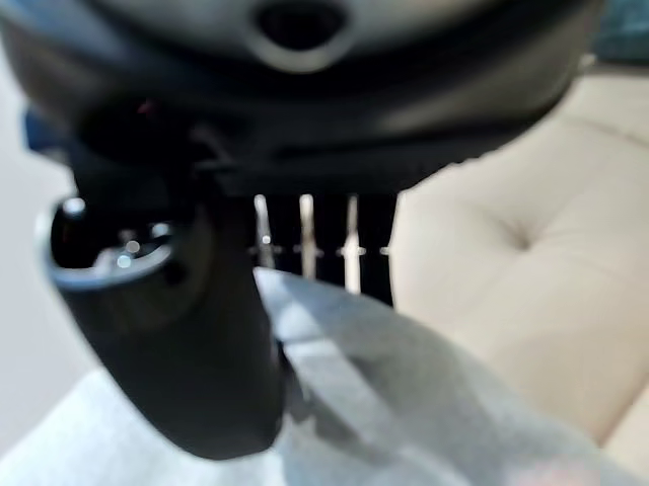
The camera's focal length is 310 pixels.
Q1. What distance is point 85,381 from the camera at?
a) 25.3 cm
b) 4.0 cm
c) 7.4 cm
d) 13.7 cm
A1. d) 13.7 cm

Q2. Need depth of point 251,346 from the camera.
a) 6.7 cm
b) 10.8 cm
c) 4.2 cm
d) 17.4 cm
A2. a) 6.7 cm

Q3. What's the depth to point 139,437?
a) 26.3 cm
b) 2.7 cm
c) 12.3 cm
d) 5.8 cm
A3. c) 12.3 cm

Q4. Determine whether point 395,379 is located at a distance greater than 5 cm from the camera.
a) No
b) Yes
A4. b) Yes

